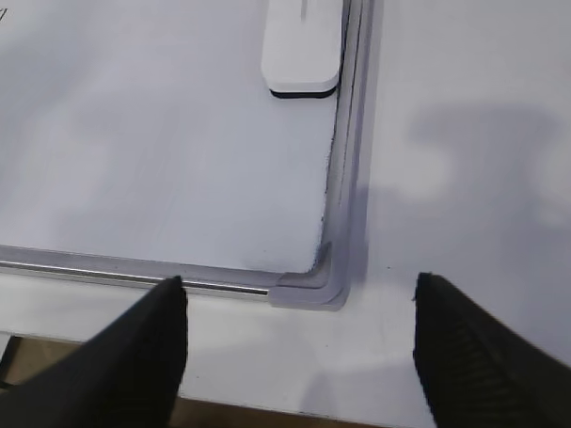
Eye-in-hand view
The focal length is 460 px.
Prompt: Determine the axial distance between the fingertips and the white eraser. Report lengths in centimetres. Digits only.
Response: 30.0

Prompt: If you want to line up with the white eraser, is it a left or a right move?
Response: right

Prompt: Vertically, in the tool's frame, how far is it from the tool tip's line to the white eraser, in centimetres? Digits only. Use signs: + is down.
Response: -5.1

